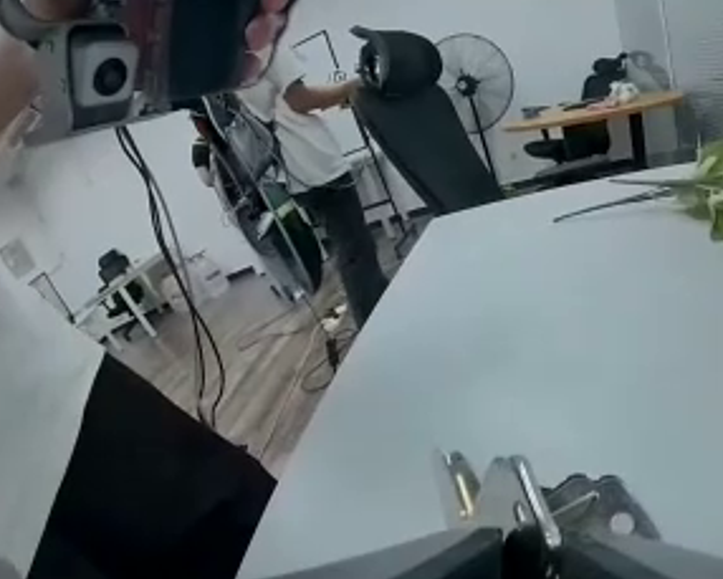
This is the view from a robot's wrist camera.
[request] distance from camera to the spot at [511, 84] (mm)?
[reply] 3001 millimetres
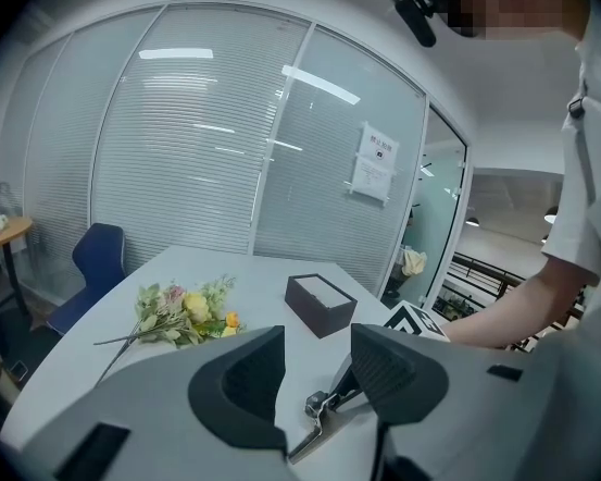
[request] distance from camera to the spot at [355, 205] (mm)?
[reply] 1040 millimetres
